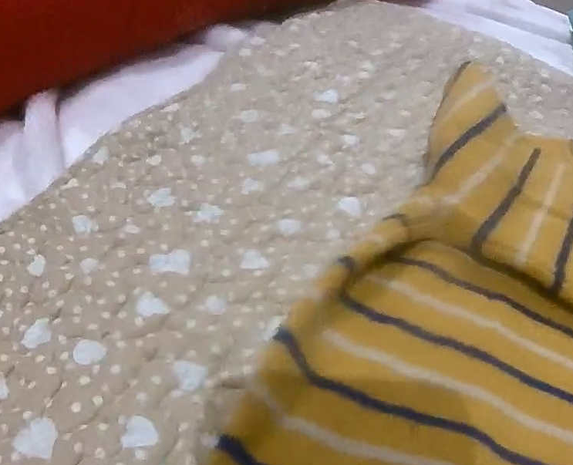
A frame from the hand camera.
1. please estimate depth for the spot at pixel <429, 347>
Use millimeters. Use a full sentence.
From the lens, the spot at pixel <429, 347> is about 176 mm away.
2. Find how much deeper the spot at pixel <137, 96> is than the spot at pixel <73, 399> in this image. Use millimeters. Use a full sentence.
The difference in camera distance, the spot at pixel <137, 96> minus the spot at pixel <73, 399>, is 175 mm.
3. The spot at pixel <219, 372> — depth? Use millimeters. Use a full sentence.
The scene depth at the spot at pixel <219, 372> is 163 mm.
